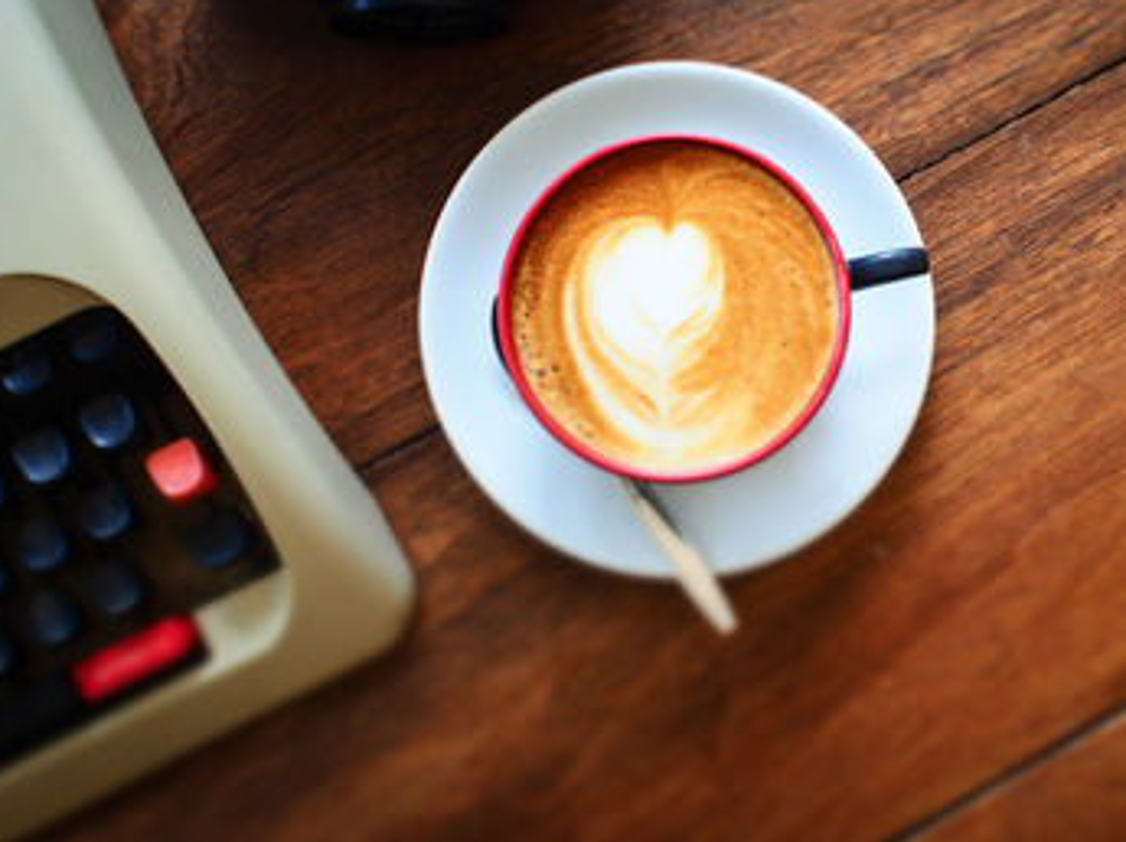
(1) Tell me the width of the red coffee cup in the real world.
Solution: 9.5 cm
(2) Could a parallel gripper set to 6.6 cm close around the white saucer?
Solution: nope
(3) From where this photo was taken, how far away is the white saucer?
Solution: 39.4 cm
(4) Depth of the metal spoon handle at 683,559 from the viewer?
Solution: 37.7 cm
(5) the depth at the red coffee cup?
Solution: 36.8 cm
